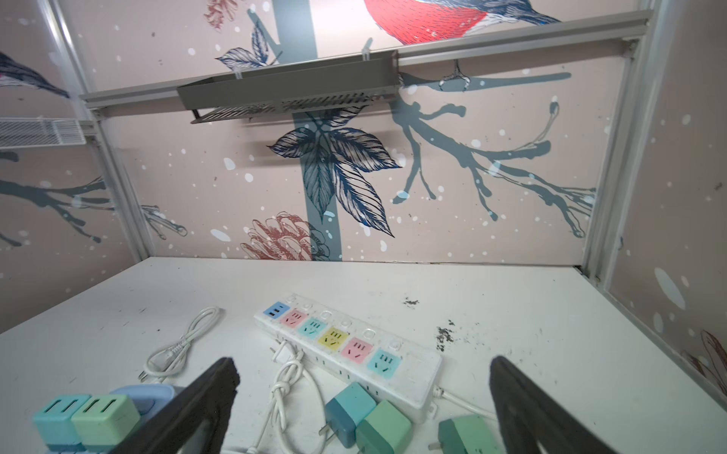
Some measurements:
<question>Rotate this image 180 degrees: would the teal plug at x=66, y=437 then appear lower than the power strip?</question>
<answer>no</answer>
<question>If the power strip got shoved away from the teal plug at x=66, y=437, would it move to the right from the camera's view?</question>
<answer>yes</answer>
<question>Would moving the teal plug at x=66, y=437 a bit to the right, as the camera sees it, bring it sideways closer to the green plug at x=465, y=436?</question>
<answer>yes</answer>
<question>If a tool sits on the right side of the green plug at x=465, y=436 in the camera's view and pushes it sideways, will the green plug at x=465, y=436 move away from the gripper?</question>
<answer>no</answer>
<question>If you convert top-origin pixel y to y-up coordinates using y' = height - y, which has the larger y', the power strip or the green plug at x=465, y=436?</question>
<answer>the power strip</answer>
